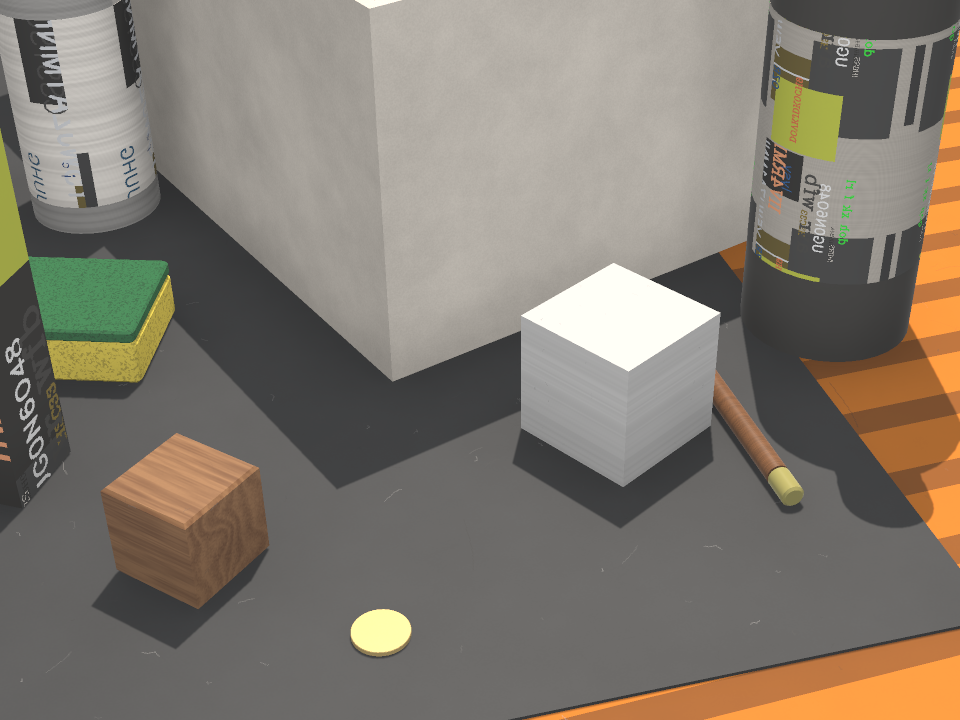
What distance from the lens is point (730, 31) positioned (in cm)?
67.2

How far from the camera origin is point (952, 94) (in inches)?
34.93

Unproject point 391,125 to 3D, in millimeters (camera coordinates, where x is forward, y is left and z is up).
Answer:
(588, 35, 92)

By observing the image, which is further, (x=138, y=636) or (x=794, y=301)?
(x=794, y=301)

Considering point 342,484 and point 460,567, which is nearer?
point 460,567

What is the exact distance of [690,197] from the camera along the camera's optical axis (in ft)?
2.325

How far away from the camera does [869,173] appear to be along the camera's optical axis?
23.89 inches

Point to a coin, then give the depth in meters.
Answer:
(381,632), 0.525 meters

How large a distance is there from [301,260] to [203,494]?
18.9cm

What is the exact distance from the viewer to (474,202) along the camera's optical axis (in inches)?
24.87

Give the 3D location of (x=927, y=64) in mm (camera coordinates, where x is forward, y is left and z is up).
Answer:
(585, -175, 115)

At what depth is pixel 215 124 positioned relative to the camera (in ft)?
2.383

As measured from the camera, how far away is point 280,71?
0.642 metres

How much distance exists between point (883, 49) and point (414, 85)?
181 mm

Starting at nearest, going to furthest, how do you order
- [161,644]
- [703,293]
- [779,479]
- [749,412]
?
[161,644] < [779,479] < [749,412] < [703,293]

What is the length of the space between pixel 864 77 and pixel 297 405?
26.8 centimetres

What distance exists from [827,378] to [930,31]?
0.510ft

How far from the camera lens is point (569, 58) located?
625 mm
